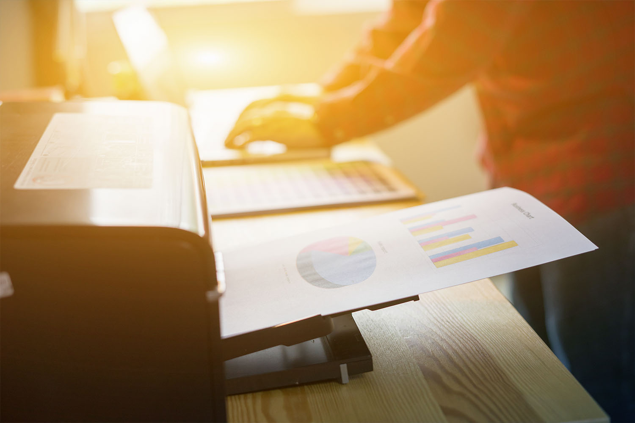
Can you tell how far the printed chart document at (391, 259) is from the camera? (Unit: centimetres) Number only.
=> 45.6
